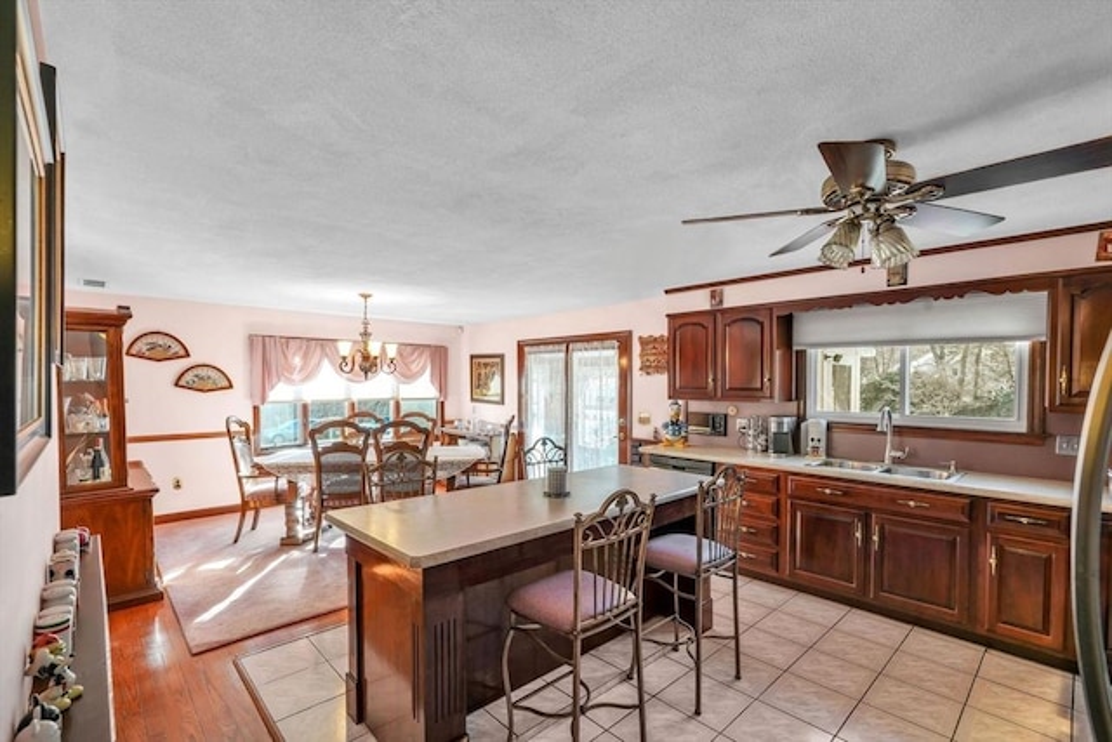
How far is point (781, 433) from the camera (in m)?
4.082
